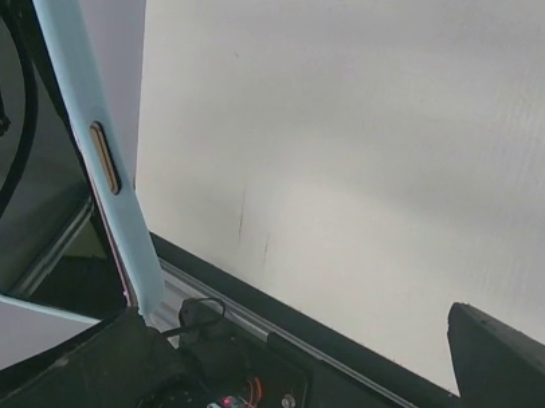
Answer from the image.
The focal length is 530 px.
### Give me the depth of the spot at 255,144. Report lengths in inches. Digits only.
19.7

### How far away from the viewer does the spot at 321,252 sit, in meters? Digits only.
0.447

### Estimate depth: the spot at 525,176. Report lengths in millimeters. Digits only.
319

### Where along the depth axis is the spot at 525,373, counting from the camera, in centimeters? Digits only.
9.3

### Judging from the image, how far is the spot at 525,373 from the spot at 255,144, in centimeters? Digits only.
42.1

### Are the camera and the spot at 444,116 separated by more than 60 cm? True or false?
False

